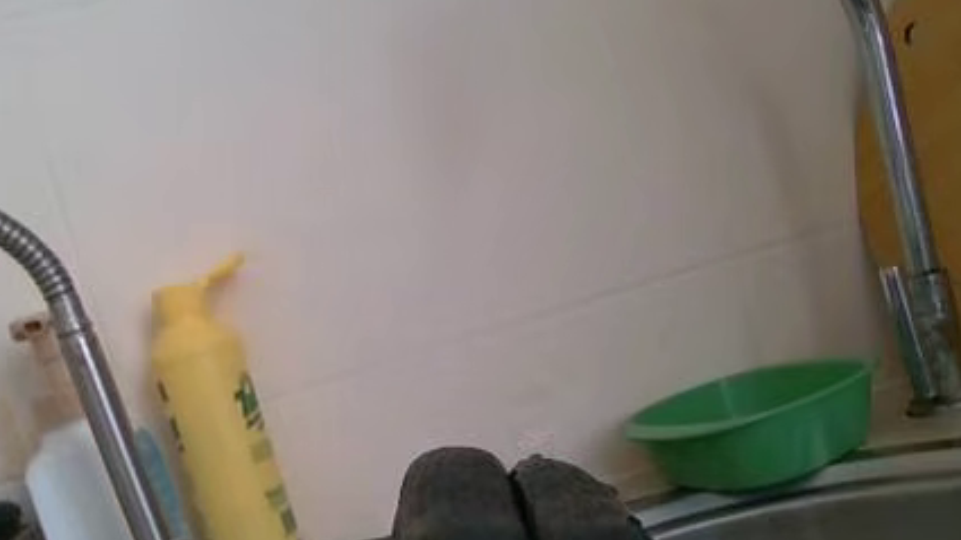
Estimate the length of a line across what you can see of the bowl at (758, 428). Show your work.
True span ≈ 12.1 cm
Edge pixels: (650, 456), (869, 401)
Span in the image = √((869 - 650)² + (456 - 401)²) = 226 px
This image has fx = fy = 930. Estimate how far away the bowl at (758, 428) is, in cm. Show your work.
Distance from the camera = focal length · true span / span in the image = 930 · 12.1 / 226 = 49.8 cm
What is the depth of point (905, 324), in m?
0.53
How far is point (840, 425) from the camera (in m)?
0.49
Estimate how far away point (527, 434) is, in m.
0.58
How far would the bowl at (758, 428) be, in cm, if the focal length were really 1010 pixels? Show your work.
Distance from the camera = focal length · true span / span in the image = 1010 · 12.1 / 226 = 54.1 cm
